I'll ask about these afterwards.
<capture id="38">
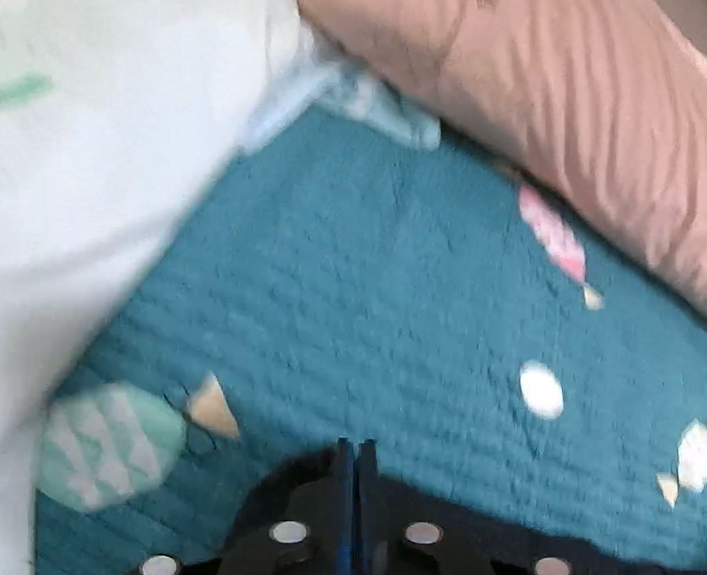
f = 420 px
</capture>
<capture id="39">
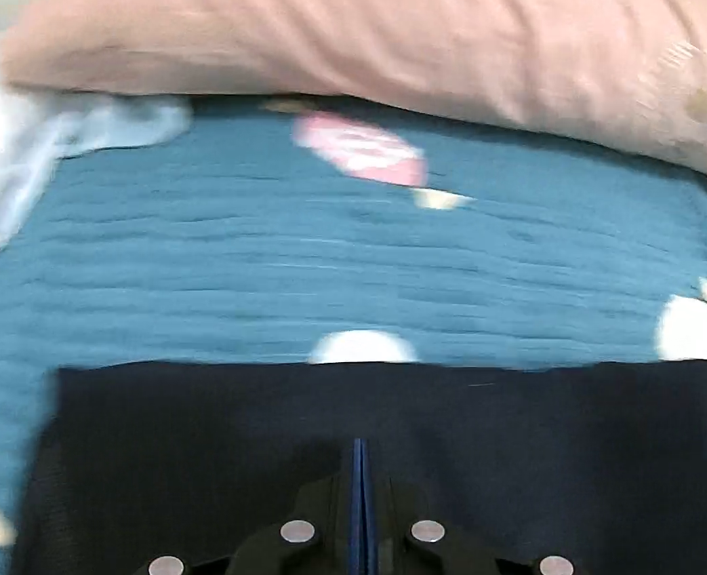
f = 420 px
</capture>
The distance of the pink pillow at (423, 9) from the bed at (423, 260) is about 18.4 cm.
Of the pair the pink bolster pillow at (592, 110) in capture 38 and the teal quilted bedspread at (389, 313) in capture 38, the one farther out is the pink bolster pillow.
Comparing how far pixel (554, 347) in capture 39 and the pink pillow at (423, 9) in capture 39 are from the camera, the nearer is pixel (554, 347) in capture 39.
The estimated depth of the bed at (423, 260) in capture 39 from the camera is 23.6 cm.
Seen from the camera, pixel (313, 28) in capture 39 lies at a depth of 25.6 cm.
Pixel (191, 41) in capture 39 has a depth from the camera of 26.0 cm.
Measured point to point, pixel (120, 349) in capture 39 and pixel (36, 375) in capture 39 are 5.8 cm apart.
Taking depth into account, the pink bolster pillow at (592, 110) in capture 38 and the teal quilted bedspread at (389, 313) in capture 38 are 26.9 cm apart.
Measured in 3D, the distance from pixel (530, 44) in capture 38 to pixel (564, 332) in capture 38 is 24.8 cm.
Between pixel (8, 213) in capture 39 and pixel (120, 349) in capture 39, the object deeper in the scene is pixel (8, 213) in capture 39.
